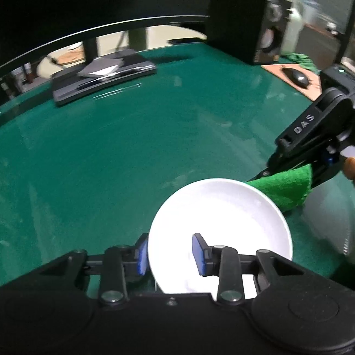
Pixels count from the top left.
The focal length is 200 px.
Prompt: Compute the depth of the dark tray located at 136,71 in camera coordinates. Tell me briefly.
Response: 369 millimetres.

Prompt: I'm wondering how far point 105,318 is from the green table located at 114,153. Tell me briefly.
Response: Somewhere around 228 millimetres.

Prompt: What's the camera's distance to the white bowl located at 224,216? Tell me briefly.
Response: Estimated at 160 millimetres.

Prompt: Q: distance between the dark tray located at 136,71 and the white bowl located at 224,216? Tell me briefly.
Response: Close to 347 millimetres.

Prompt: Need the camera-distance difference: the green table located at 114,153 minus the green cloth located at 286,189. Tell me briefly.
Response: by 90 millimetres

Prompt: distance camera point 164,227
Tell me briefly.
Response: Maybe 139 millimetres.

